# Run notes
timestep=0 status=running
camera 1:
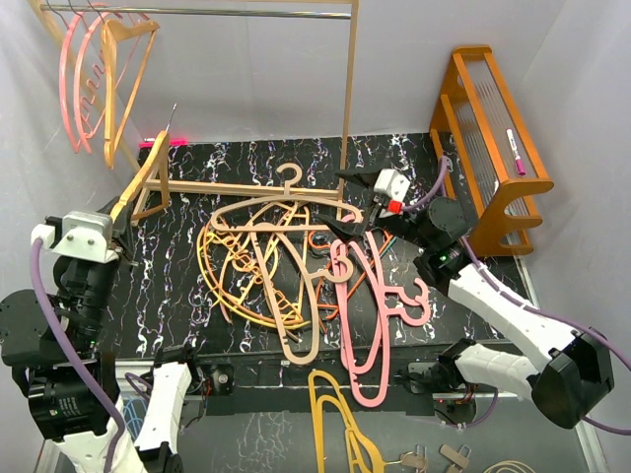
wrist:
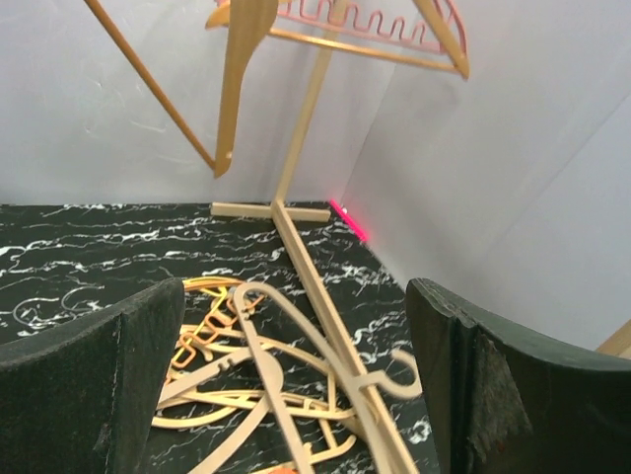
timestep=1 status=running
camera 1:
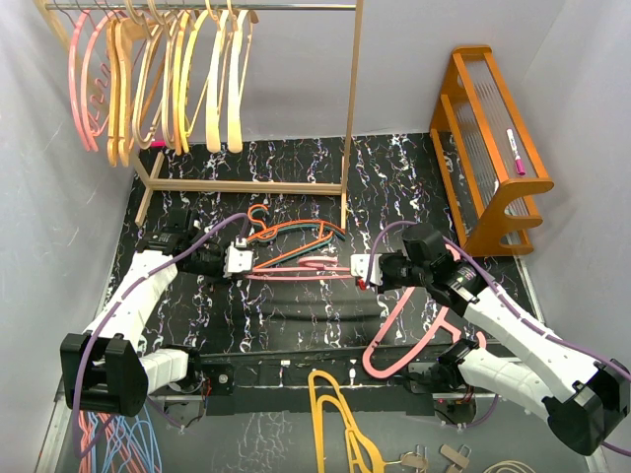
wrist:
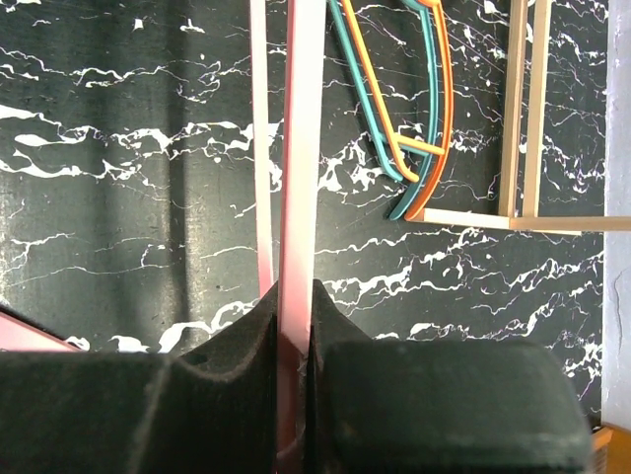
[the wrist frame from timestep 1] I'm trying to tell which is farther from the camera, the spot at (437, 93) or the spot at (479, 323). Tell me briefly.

The spot at (479, 323).

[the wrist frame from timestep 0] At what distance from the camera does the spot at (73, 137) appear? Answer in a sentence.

I'd say 64.8 centimeters.

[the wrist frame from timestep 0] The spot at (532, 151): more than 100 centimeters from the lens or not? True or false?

false

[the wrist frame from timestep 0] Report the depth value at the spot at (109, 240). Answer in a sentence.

Its depth is about 63.9 centimeters.

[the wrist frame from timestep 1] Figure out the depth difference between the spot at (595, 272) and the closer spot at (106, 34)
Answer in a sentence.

I'd say 30.6 centimeters.

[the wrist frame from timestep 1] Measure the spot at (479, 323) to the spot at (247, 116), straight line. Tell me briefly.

Roughly 32.7 centimeters.

